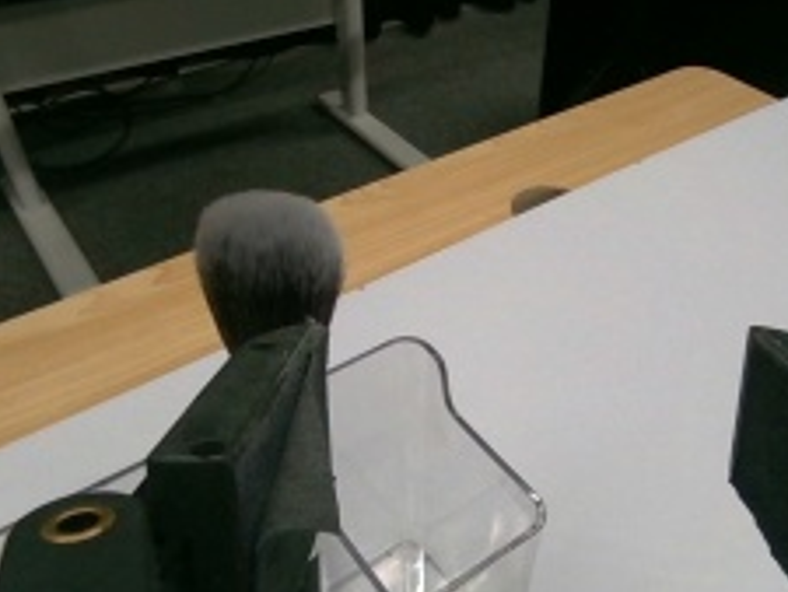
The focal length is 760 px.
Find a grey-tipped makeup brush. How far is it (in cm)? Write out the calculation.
Position in the image: (267, 257)
Endpoints: (199, 281), (337, 242)
Apparent size = √((337 − 199)² + (281 − 242)²) = 143 px
Physical size ≈ 2.9 cm
Distance from the camera = focal length × physical size / apparent size = 760 × 2.9 / 143 = 15.4 cm
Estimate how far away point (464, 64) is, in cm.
214.3
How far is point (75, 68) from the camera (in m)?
1.468
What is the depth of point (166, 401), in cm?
32.2
